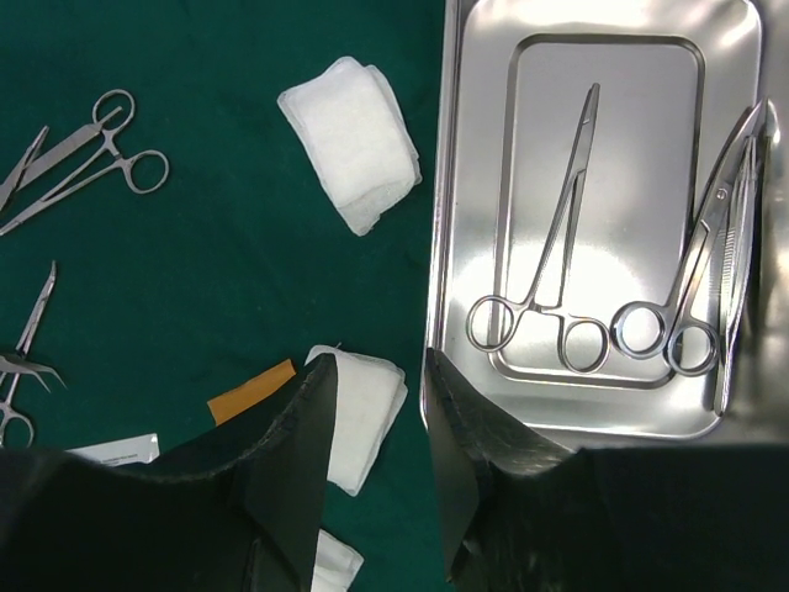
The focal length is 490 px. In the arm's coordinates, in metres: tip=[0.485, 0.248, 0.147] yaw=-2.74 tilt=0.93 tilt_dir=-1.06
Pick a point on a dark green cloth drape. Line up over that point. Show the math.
Dark green cloth drape: pixel (204, 280)
Spot straight below the gripper: (418, 346)
Error right in the picture ≈ -0.122 m
Error up in the picture ≈ 0.039 m
Picture right, in the arm's axes = (cos(yaw), sin(yaw)) = (cos(-2.74), sin(-2.74)) = (-0.920, -0.391)
Picture up, in the arm's axes = (-sin(yaw), cos(yaw)) = (0.391, -0.920)
Move = error right × picture right + error up × picture up = -0.122 × (-0.920, -0.391) + 0.039 × (0.391, -0.920) = (0.127, 0.012) m
Goal = tip + move = (0.485, 0.248) + (0.127, 0.012) = (0.612, 0.260) m
Length of the move = √(0.127² + 0.012²) = 0.128 m
Lined up before moving (within 0.02 m)? 0.128 ≥ 0.02, so no
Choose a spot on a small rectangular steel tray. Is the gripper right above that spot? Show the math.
Small rectangular steel tray: pixel (672, 64)
Spot straight below the gripper: (418, 346)
Error right in the picture ≈ 0.129 m
Error up in the picture ≈ 0.137 m
Picture right, in the arm's axes = (cos(yaw), sin(yaw)) = (cos(-2.74), sin(-2.74)) = (-0.920, -0.391)
Picture up, in the arm's axes = (-sin(yaw), cos(yaw)) = (0.391, -0.920)
Move = error right × picture right + error up × picture up = 0.129 × (-0.920, -0.391) + 0.137 × (0.391, -0.920) = (-0.065, -0.176) m
Goal = tip + move = (0.485, 0.248) + (-0.065, -0.176) = (0.420, 0.072) m
Length of the move = √((-0.065)² + (-0.176)²) = 0.188 m
Lined up (within 0.02 m)? 0.188 ≥ 0.02, so no
